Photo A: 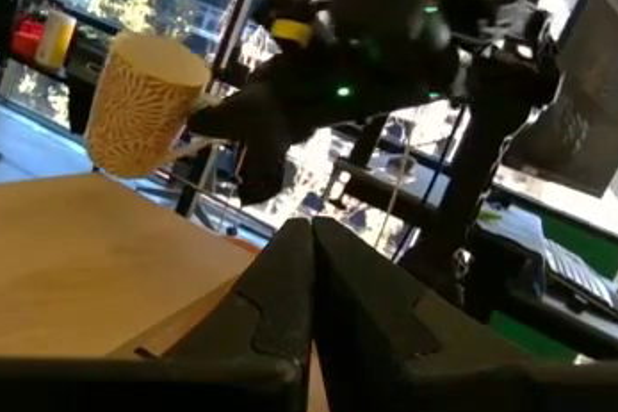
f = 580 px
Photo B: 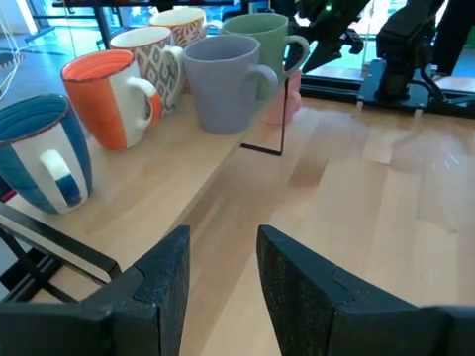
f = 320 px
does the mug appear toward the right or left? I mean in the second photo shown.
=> Left.
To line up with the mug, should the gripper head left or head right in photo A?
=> Left.
